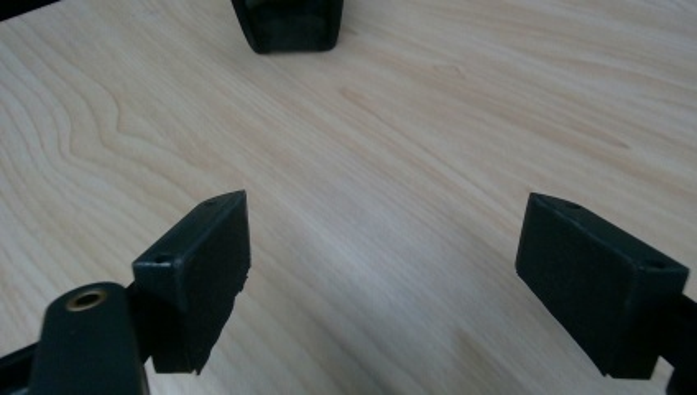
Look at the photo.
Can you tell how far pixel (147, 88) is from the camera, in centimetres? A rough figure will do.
Approx. 22 centimetres.
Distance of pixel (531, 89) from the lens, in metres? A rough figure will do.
Approx. 0.21 metres.
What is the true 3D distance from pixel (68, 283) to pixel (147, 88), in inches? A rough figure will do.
Approx. 5 inches.
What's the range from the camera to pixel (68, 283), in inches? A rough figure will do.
Approx. 6 inches.
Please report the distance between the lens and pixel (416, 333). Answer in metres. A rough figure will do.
Approx. 0.13 metres.
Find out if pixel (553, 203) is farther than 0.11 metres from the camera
Nope.
